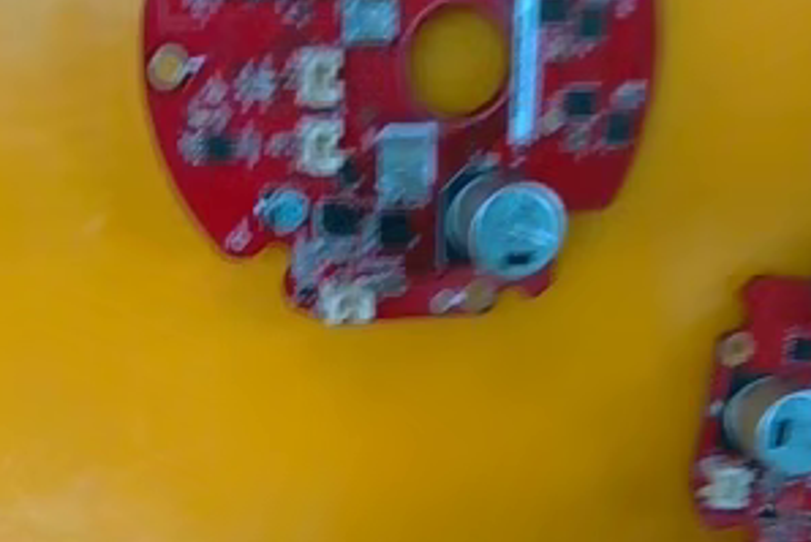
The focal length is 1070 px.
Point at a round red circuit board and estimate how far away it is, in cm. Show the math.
Pixel: (278, 42)
Edge pixels: (146, 27), (651, 63)
Span in pixels = √((651 - 146)² + (63 - 27)²) = 506 px
Actual span ≈ 8.9 cm
Distance = focal length × actual span / span in pixels = 1070 × 8.9 / 506 = 18.8 cm
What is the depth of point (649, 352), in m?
0.214
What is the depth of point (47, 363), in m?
0.210
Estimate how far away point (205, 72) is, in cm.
17.7
